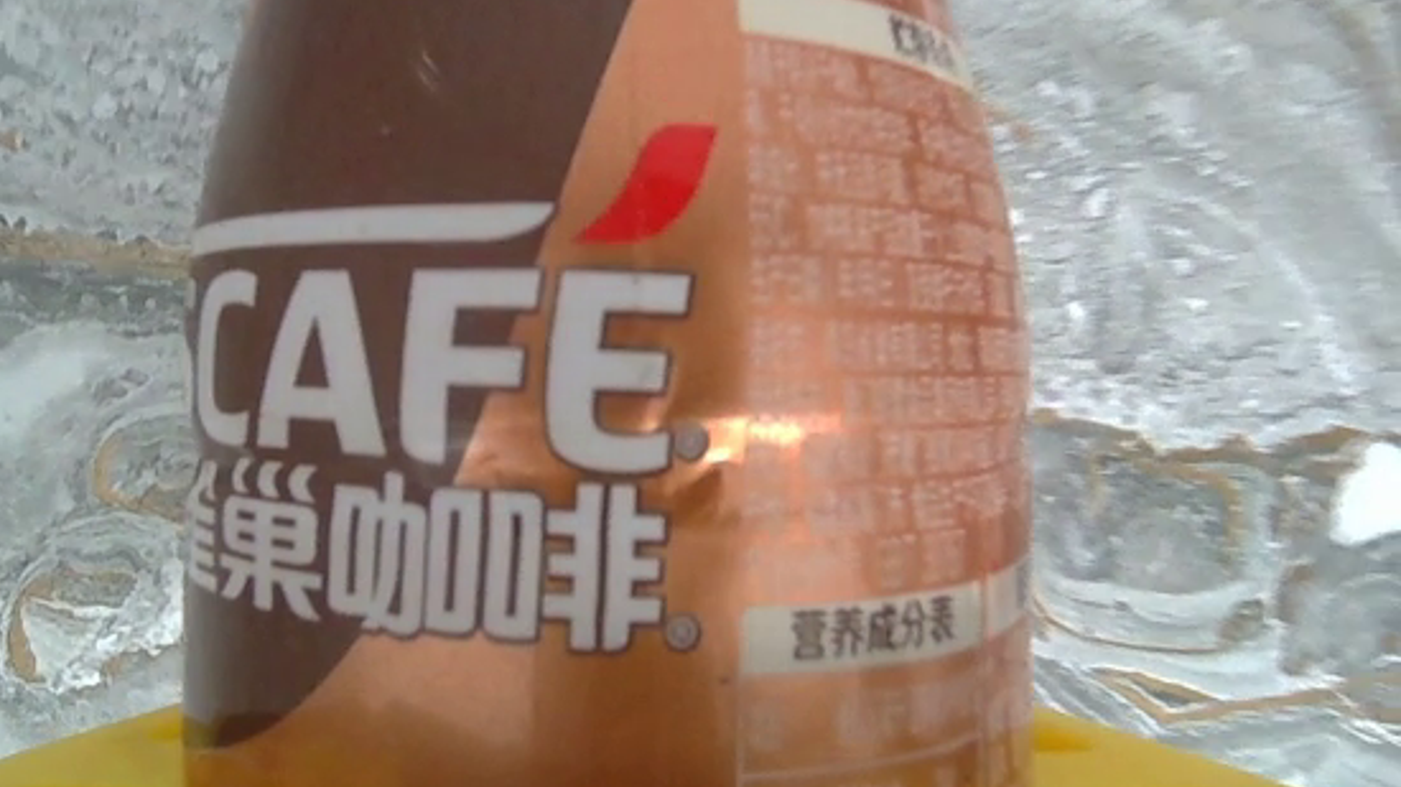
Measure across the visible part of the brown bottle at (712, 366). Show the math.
Physical size: about 5.5 cm
Opposite edges: (197, 366), (1025, 366)
Size in pixels = 1025 - 197 = 828 px
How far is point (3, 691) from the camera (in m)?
0.141
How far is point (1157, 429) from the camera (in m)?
0.163
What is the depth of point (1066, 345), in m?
0.162
